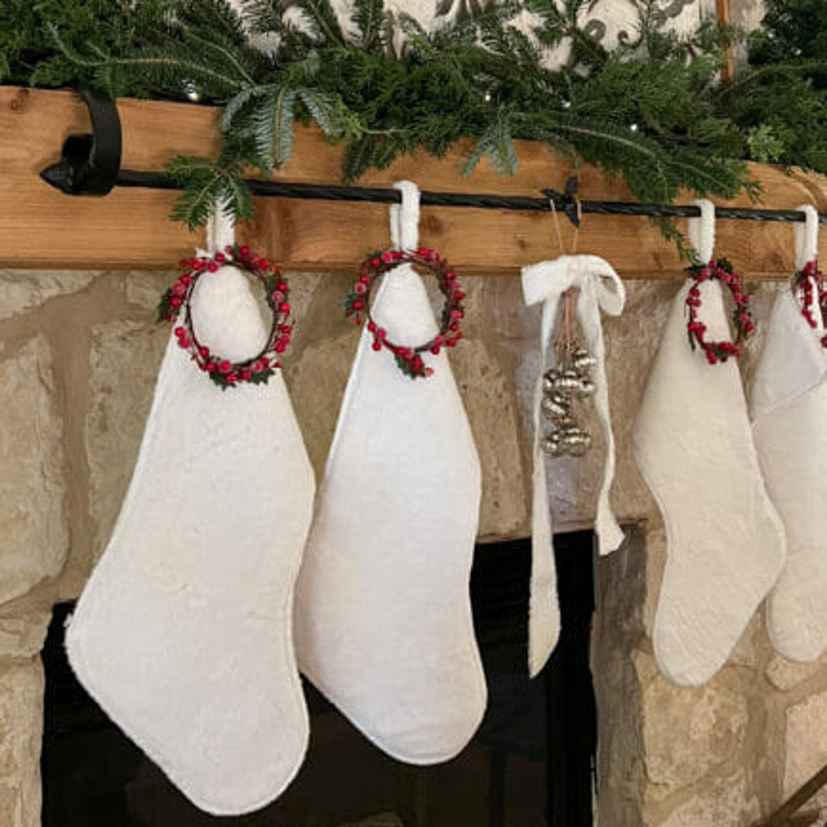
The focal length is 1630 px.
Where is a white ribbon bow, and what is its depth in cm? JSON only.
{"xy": [606, 526], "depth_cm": 170.8}
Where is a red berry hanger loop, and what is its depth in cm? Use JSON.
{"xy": [271, 296], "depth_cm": 153.1}
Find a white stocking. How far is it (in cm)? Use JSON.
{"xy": [204, 572], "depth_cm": 147.7}
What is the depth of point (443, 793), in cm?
211.6
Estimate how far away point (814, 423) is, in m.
1.96
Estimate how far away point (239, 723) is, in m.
1.49
